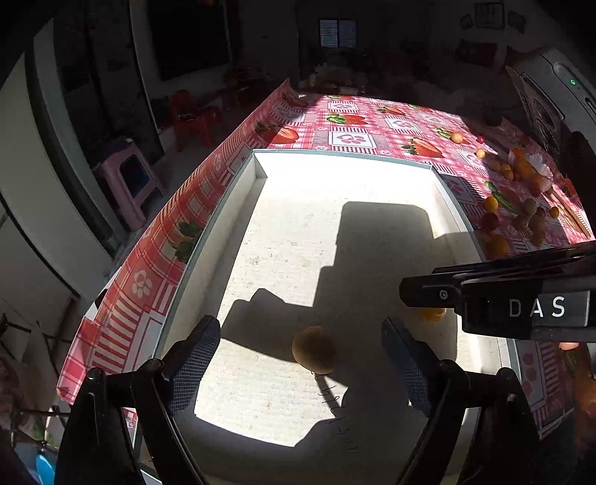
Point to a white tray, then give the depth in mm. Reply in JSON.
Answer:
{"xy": [238, 194], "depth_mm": 201}

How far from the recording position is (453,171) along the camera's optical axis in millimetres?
277

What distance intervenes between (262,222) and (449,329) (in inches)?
6.93

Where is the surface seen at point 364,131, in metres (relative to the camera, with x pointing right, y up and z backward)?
(0.118, 0.224, -0.364)

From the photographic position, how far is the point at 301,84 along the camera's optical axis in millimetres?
1666

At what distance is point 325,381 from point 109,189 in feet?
4.304

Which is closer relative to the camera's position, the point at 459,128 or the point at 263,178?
the point at 263,178

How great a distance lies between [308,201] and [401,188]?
0.110m

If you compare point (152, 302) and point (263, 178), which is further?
point (263, 178)

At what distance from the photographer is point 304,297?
15.4 centimetres

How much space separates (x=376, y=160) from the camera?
0.225 m

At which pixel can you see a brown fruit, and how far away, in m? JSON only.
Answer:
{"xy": [311, 349], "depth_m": 0.111}

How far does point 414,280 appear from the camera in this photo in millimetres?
122

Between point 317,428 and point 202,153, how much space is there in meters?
1.900

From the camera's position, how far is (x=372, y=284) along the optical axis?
0.158 meters

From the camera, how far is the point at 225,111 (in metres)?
2.342

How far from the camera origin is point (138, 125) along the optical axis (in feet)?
4.016

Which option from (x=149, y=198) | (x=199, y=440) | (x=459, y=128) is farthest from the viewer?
(x=149, y=198)

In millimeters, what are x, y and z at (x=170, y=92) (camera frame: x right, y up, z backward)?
(-1314, 1642, -1624)
